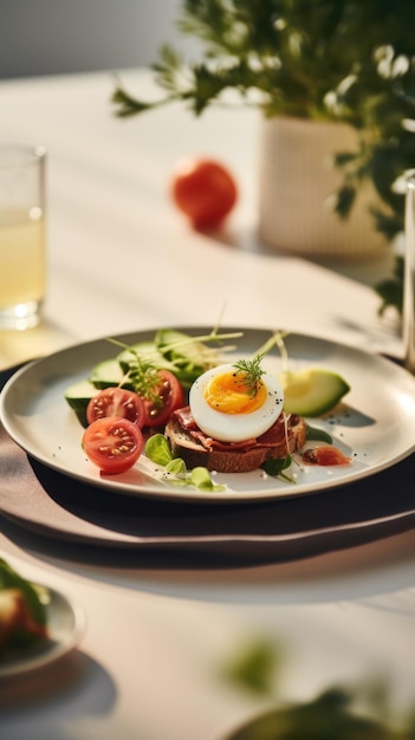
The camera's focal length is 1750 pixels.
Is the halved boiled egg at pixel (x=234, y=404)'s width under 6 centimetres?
Yes.
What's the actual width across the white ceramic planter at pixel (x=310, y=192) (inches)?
4.1 inches.
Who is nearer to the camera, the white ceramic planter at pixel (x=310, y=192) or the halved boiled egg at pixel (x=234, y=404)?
The halved boiled egg.
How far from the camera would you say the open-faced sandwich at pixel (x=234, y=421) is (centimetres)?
105.5 centimetres.
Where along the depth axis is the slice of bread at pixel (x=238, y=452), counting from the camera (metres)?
1.043 metres.
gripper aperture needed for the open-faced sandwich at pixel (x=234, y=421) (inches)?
3.3 inches.
